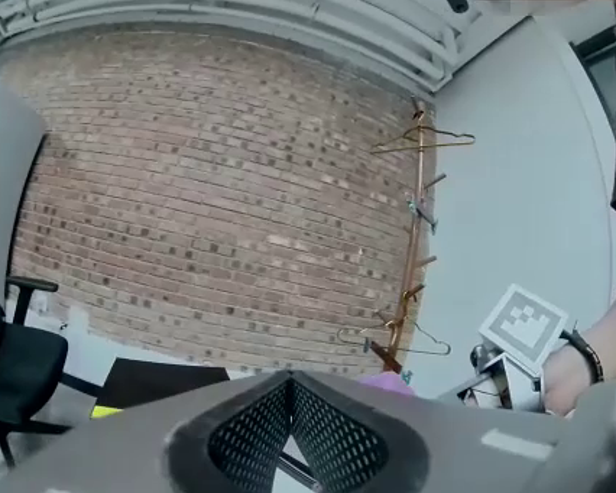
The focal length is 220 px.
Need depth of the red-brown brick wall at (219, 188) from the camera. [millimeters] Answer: 1061 mm
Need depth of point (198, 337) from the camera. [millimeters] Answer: 967 mm
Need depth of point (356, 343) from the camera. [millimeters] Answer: 1208 mm
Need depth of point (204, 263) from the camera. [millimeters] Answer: 1011 mm
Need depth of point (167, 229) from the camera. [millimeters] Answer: 970 mm
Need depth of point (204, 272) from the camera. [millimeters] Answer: 1008 mm
